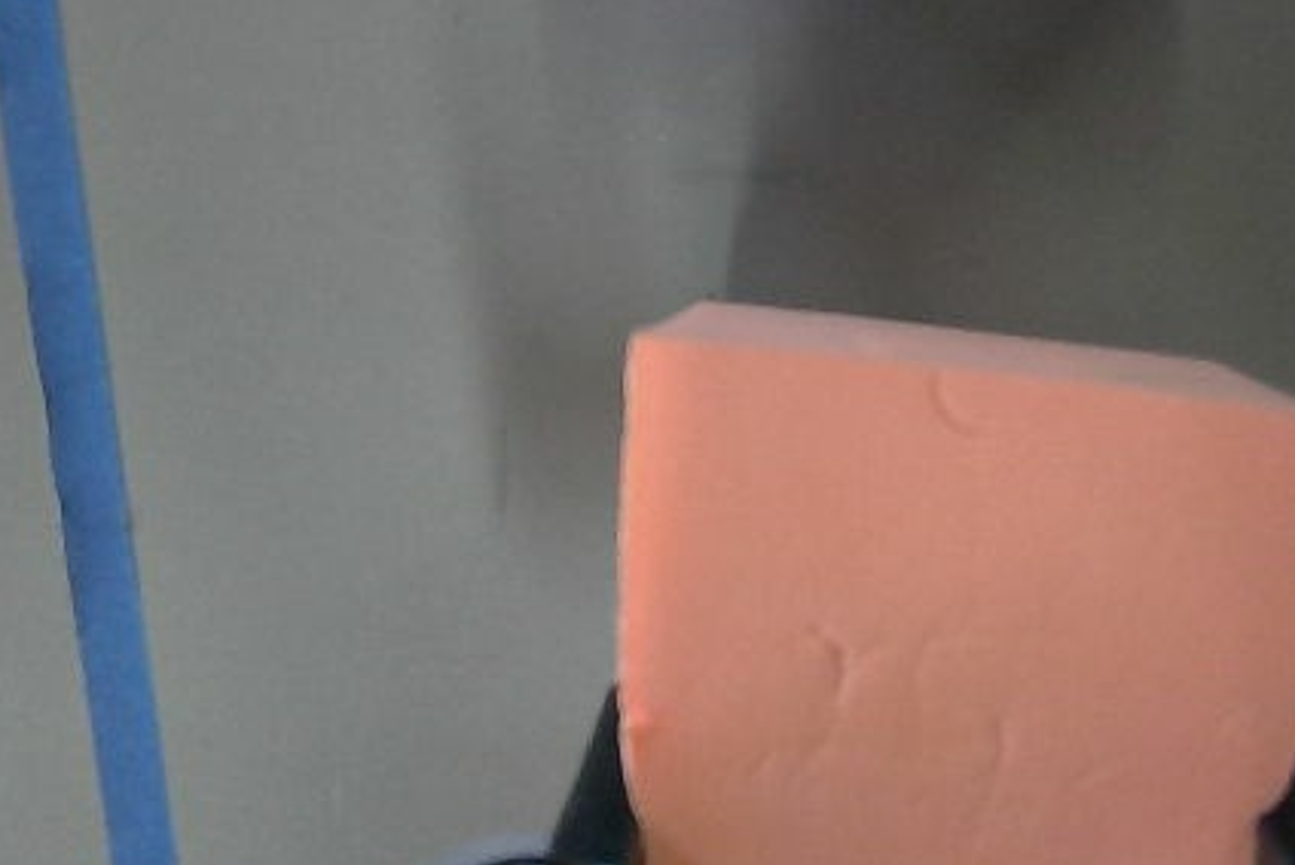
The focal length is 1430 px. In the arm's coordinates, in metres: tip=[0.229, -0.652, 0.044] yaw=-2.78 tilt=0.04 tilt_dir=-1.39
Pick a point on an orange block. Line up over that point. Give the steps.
Orange block: pixel (978, 615)
Where the gripper would land: (928, 752)
Offset right in the image ≈ 0.003 m
Offset up in the image ≈ 0.027 m
Image right, in the arm's axes = (cos(yaw), sin(yaw)) = (cos(-2.78), sin(-2.78)) = (-0.935, -0.354)
Image up, in the arm's axes = (-sin(yaw), cos(yaw)) = (0.354, -0.935)
Move = offset right * image right + offset up * image up = 0.003 * (-0.935, -0.354) + 0.027 * (0.354, -0.935) = (0.007, -0.026) m
New position = tip + move = (0.229, -0.652) + (0.007, -0.026) = (0.236, -0.678) m
Length of the move = sqrt(0.007^2 + (-0.026)^2) = 0.027 m
Already lined up (within 0.02 m)? 0.027 >= 0.02, so no
